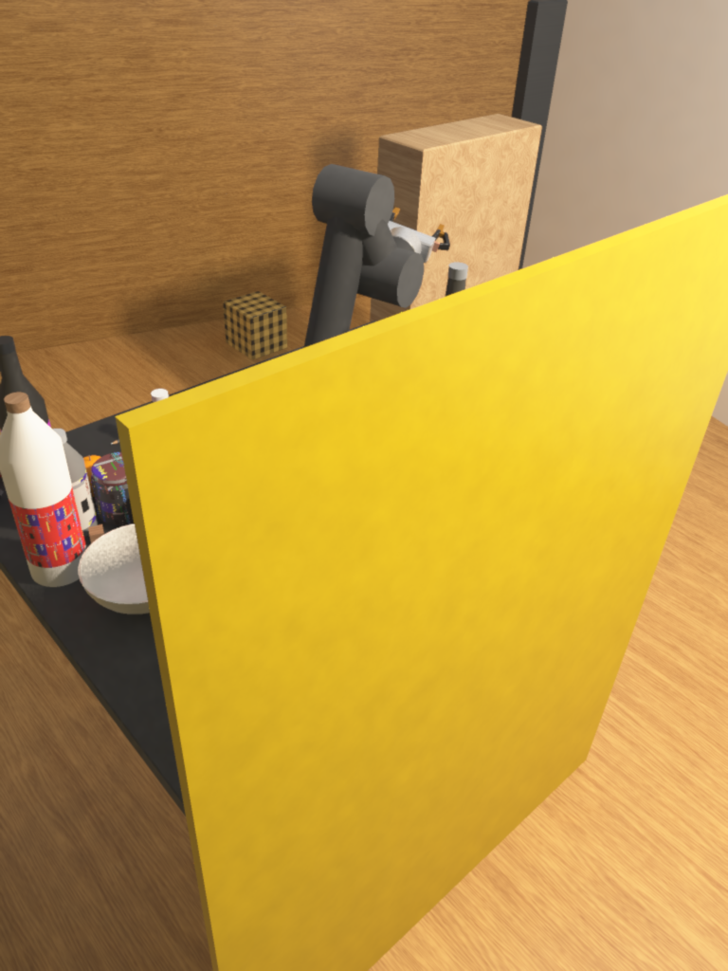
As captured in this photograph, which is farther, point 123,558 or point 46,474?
point 123,558

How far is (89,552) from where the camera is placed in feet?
3.932

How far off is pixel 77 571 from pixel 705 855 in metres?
1.592

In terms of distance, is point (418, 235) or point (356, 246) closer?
point (356, 246)

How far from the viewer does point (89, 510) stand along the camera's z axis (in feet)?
4.253

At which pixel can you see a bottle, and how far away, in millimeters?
[40,495], 1112 millimeters

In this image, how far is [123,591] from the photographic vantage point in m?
1.209

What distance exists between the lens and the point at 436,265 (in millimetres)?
2134

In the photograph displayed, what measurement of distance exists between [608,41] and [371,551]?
3492mm

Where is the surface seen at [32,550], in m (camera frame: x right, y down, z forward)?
(-0.492, 0.096, 1.173)

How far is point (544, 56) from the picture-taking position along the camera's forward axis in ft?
7.321

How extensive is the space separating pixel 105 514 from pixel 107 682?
0.335 metres

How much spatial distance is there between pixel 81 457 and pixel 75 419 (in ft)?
6.939

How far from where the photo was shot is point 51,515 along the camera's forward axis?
1139mm

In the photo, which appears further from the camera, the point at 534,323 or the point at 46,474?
the point at 46,474

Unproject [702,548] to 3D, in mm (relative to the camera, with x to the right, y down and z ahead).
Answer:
(1180, 219, 2751)

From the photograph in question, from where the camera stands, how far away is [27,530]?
3.769 feet

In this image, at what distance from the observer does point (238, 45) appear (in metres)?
3.322
